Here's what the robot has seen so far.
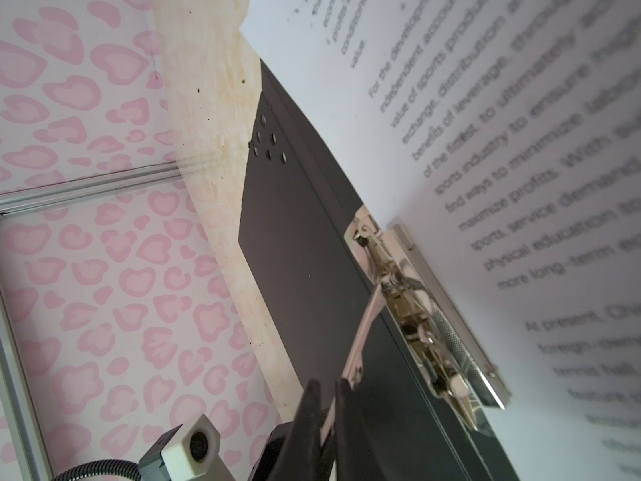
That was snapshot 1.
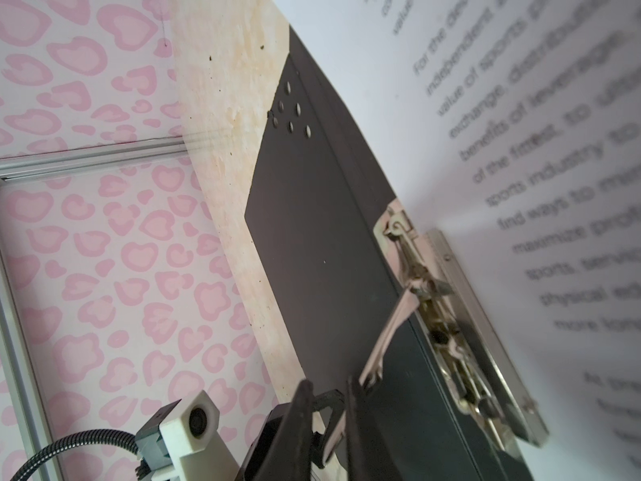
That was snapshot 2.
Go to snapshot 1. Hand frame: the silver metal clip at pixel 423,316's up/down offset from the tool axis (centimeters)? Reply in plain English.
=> Viewed through the wrist-mounted camera, the silver metal clip at pixel 423,316 is displaced vertically from the gripper's boresight by 1.5 cm up.
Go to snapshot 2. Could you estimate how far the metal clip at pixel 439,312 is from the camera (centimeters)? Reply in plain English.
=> The depth of the metal clip at pixel 439,312 is 10.2 cm.
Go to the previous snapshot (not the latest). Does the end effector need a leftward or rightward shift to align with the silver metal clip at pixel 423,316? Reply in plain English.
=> The silver metal clip at pixel 423,316 is positioned to the gripper's right.
